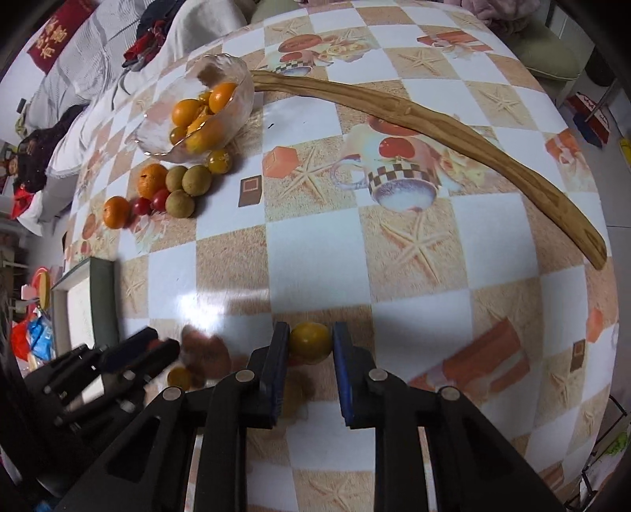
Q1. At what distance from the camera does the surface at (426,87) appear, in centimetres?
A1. about 15.2 cm

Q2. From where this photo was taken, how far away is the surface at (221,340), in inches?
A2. about 6.6 in

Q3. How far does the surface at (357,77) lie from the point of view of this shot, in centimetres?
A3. about 17.0 cm

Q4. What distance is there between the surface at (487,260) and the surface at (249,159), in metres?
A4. about 0.196 m

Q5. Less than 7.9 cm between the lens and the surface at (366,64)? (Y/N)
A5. N

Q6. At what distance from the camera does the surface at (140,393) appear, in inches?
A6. about 3.9 in

